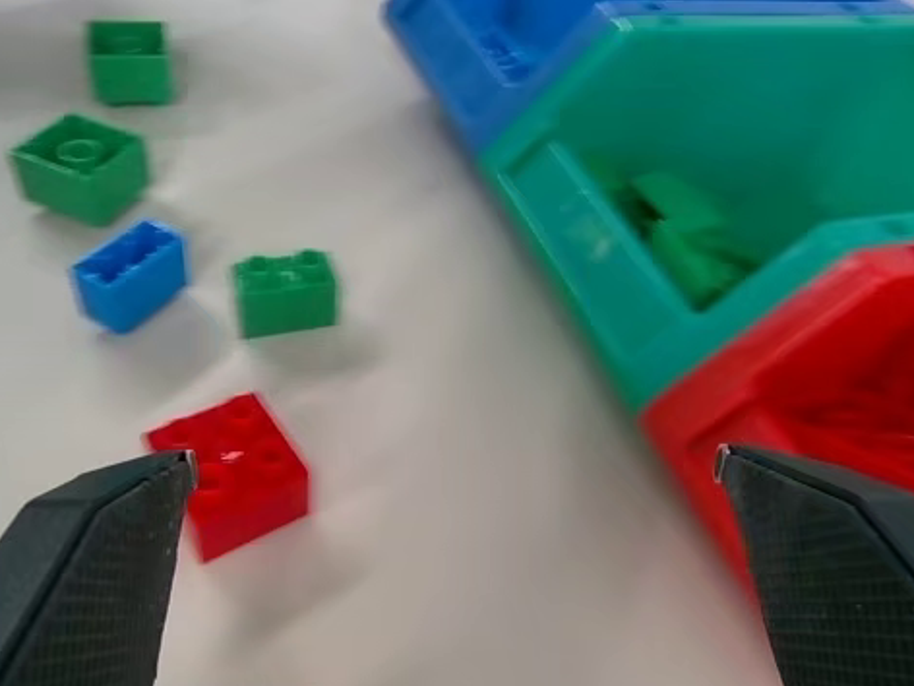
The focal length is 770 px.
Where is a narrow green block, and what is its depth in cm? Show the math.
Pixel: (128, 51)
Edges: (90, 62), (171, 62)
Apparent span = 171 - 90 = 81 px
True span ≈ 3.1 cm
Depth = focal length · true span / apparent span = 770 · 3.1 / 81 = 29.5 cm
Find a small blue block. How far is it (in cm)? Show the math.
Pixel: (128, 278)
Edges: (86, 311), (182, 238)
Apparent span = √((182 - 86)² + (311 - 238)²) = 121 px
True span ≈ 3.7 cm
Depth = focal length · true span / apparent span = 770 · 3.7 / 121 = 23.5 cm
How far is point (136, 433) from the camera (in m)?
0.22
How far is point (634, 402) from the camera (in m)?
0.23
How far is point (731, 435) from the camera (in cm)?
20.1
